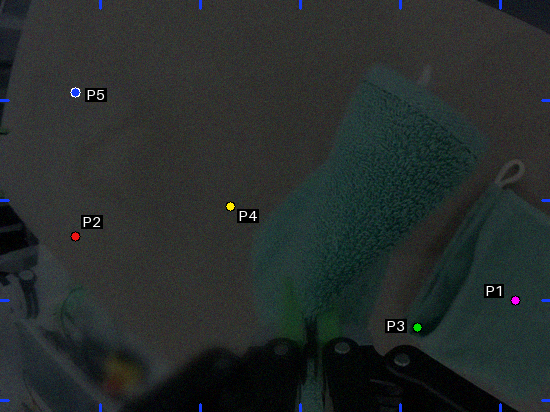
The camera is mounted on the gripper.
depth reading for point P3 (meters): 0.321
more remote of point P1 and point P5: point P5
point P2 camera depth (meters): 0.610
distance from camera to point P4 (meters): 0.446
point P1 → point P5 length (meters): 0.691
